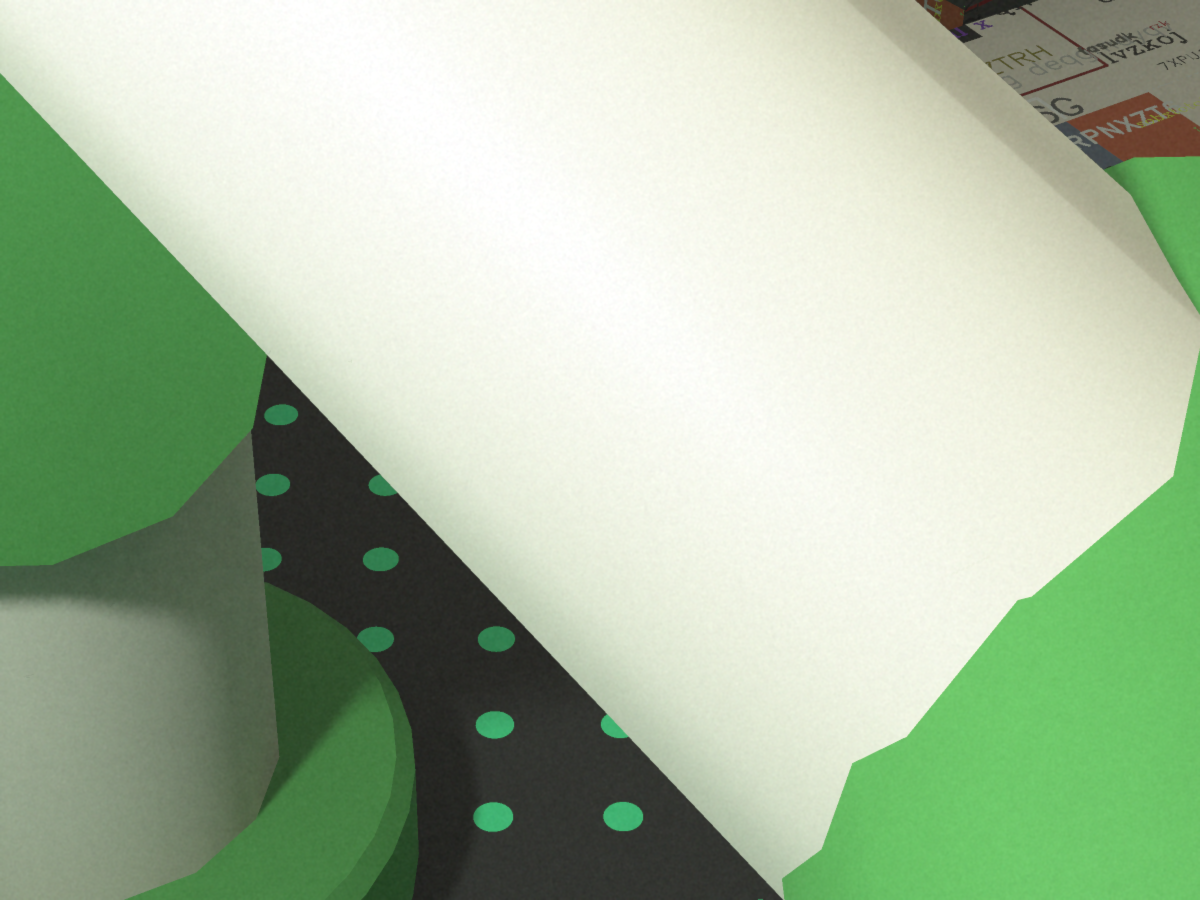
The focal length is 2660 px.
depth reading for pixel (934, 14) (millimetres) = 897
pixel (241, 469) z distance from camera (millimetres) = 519
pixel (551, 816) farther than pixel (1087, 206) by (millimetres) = 332
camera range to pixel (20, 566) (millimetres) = 488
